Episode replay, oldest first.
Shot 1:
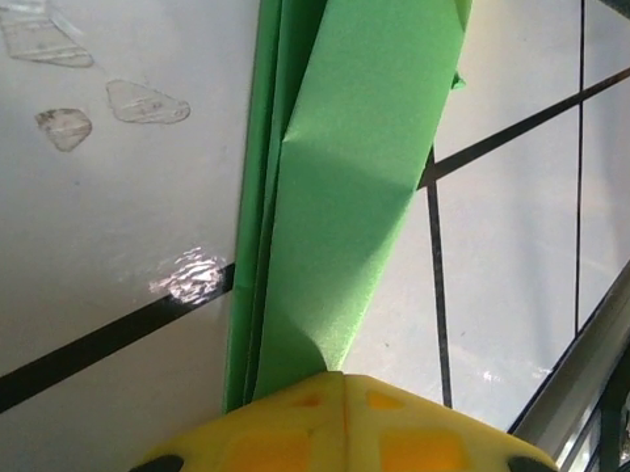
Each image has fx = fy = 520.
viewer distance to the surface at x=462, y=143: 5 inches
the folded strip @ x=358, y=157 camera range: 4 inches
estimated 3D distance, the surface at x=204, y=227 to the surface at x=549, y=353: 6 inches
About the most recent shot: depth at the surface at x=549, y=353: 8 inches
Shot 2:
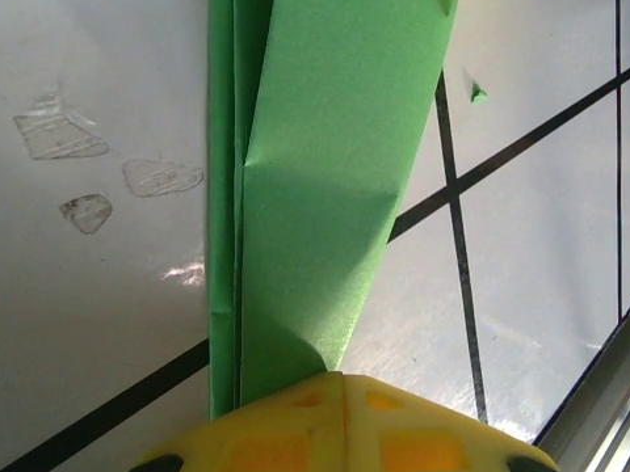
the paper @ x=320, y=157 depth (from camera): 3 inches
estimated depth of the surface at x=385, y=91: 3 inches
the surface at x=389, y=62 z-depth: 3 inches
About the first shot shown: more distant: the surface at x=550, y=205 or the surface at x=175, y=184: The surface at x=550, y=205
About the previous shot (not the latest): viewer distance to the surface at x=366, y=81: 3 inches
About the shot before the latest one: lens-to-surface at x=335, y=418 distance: 3 inches
